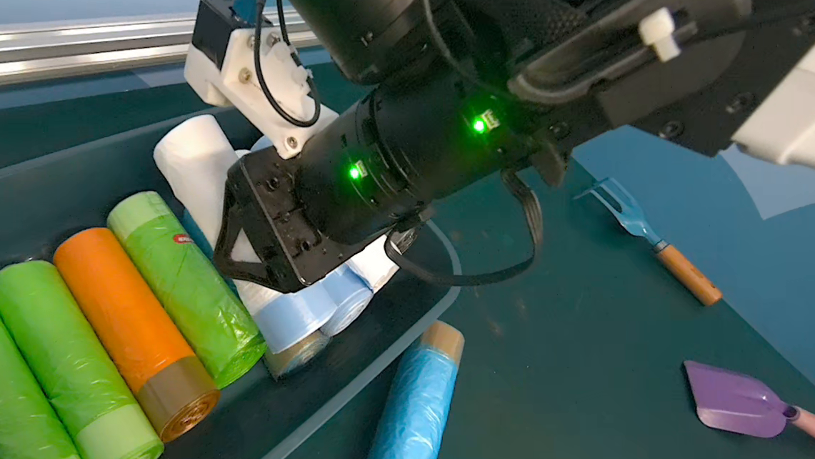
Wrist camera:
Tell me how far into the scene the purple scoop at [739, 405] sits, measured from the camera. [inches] 18.4 in.
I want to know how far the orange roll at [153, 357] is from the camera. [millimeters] 296 mm.
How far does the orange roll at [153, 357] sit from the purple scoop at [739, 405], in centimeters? 54.1 cm.
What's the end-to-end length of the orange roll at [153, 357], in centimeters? 14.4 cm.
